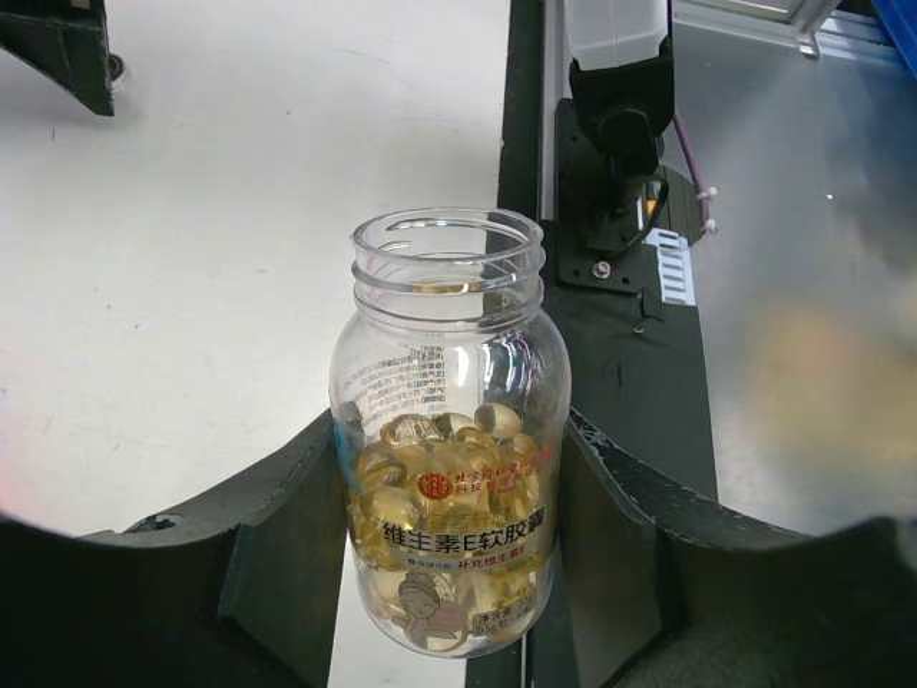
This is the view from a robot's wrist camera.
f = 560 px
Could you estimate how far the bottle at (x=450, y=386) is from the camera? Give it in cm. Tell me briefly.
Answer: Measured from the camera, the bottle at (x=450, y=386) is 10.5 centimetres away.
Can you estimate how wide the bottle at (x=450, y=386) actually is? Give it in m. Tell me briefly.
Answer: To fit around the bottle at (x=450, y=386), the fingers should spread 0.047 metres.
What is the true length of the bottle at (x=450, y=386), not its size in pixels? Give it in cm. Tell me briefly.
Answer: From one end to the other, the bottle at (x=450, y=386) is roughly 10.0 centimetres.
